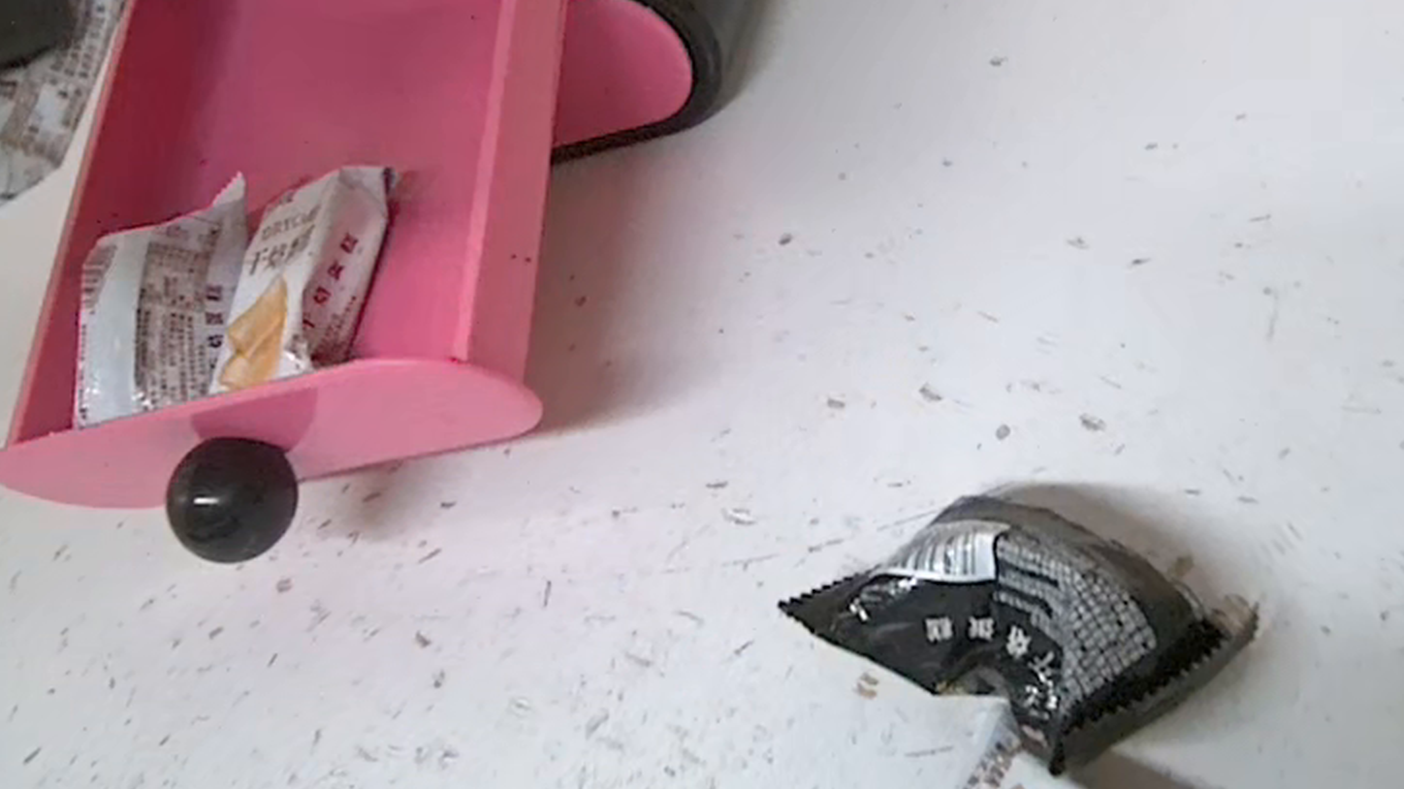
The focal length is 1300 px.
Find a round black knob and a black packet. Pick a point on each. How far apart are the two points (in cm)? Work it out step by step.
Round black knob: at (239, 477), depth ≈ 32.9 cm
Black packet: at (1028, 615), depth ≈ 24.0 cm
Offset across the image ≈ 18.7 cm
Depth offset = 32.9 - 24.0 = 8.9 cm
Straight-line distance = sqrt(offset across the image^2 + depth offset^2) = sqrt(18.7^2 + 8.9^2) = 20.7 cm
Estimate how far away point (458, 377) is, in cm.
30.6
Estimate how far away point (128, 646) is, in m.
0.401
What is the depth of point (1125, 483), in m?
0.283
